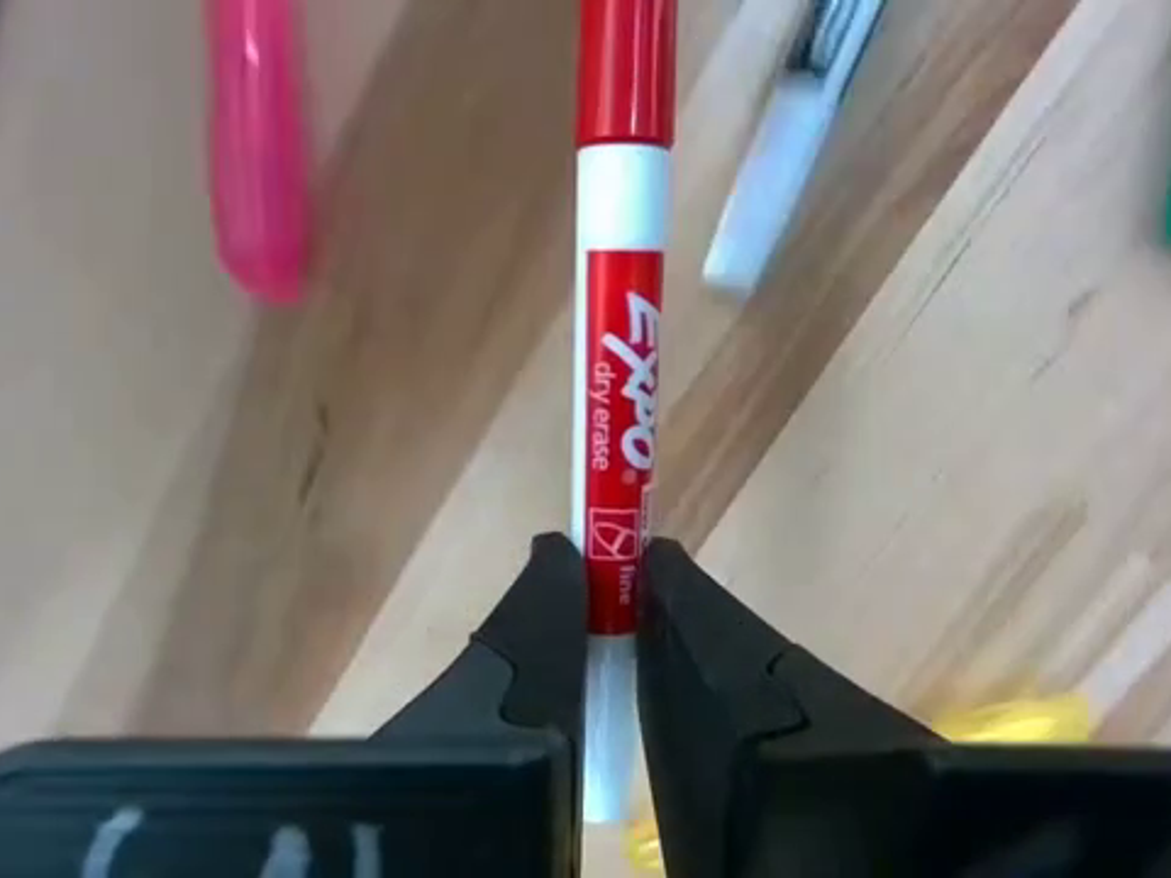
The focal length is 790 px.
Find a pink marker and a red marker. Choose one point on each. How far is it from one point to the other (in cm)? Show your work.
Pink marker: pixel (257, 120), depth: about 11.8 cm
Red marker: pixel (630, 86), depth: about 8.8 cm
Difference in the image plane: about 5.4 cm
Depth difference = 11.8 - 8.8 = 3.0 cm
Total distance = sqrt(difference in the image plane^2 + depth difference^2) = sqrt(5.4^2 + 3.0^2) = 6.2 cm
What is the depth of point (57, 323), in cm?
13.3
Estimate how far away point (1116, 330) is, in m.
0.133
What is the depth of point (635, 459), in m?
0.095
